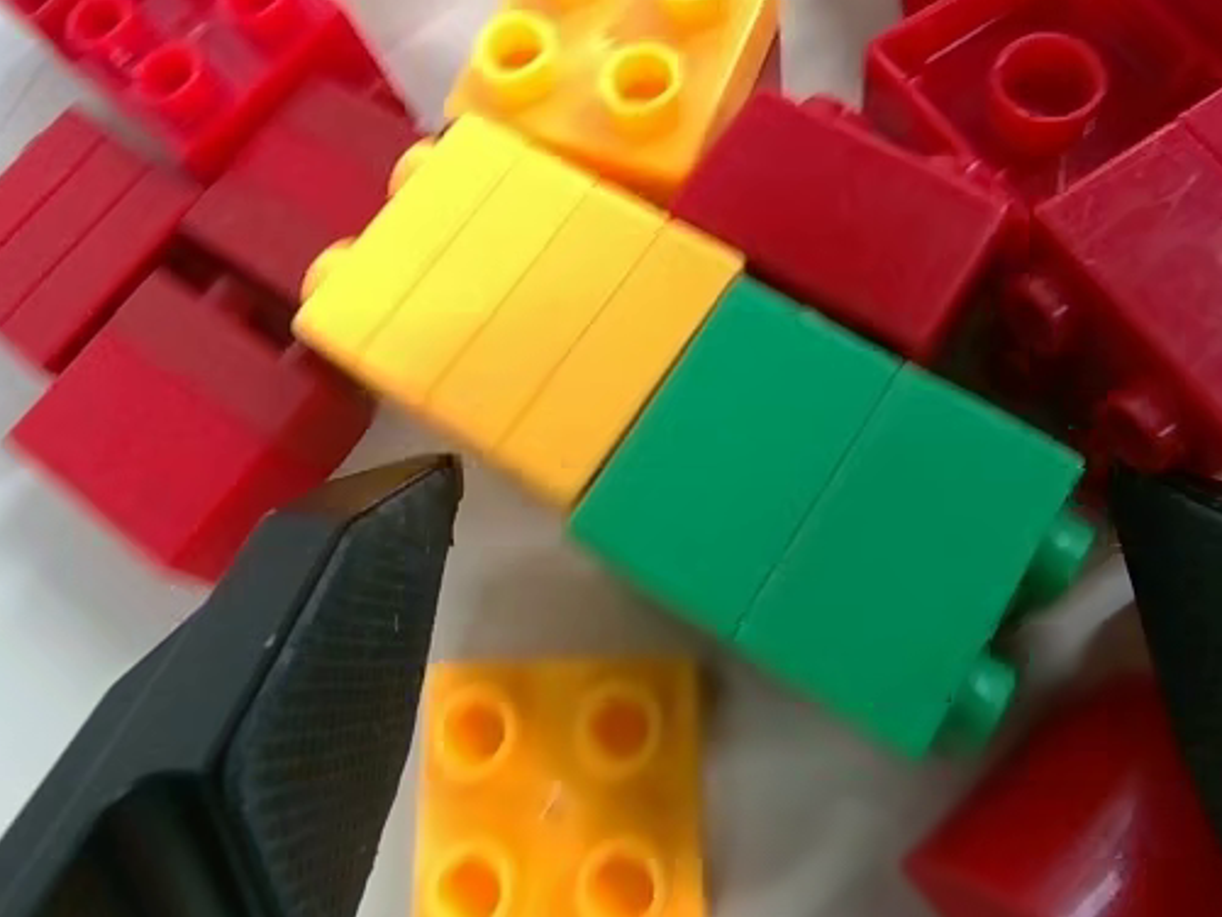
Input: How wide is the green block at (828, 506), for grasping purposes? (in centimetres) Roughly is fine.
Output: About 2 centimetres.
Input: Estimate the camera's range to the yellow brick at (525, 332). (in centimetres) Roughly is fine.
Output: About 10 centimetres.
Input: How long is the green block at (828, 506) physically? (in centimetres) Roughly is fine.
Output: About 3 centimetres.
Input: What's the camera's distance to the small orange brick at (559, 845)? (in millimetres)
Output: About 95 millimetres.
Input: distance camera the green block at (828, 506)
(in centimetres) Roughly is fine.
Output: About 9 centimetres.
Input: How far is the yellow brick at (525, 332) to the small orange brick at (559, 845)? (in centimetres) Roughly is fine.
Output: About 5 centimetres.
